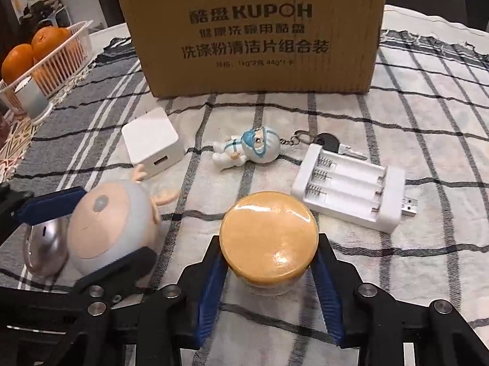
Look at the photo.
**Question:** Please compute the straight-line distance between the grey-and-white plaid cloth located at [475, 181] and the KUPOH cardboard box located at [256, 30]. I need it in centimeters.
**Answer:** 23.1 cm.

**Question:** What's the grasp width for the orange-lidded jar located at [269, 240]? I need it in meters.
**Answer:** 0.040 m.

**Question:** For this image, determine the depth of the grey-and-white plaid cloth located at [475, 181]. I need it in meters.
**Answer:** 0.174 m.

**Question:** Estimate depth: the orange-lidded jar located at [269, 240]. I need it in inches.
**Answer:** 3.9 in.

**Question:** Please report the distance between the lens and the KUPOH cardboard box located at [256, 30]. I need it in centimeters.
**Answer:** 19.4 cm.

